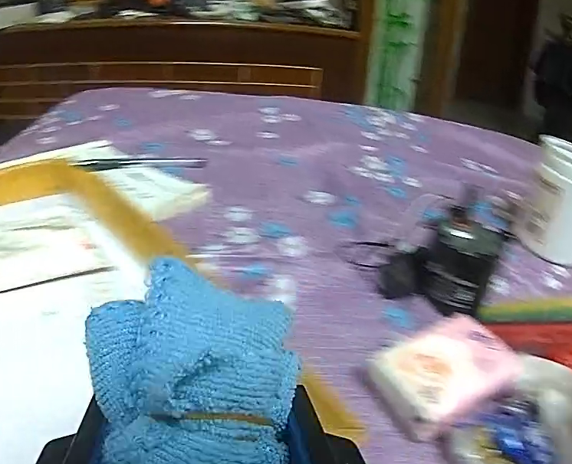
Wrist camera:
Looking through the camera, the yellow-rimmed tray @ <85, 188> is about 34 cm away.
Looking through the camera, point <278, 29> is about 117 cm away.
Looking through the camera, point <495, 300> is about 35 cm away.
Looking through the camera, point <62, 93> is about 116 cm away.
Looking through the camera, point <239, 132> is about 59 cm away.
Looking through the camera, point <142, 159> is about 48 cm away.
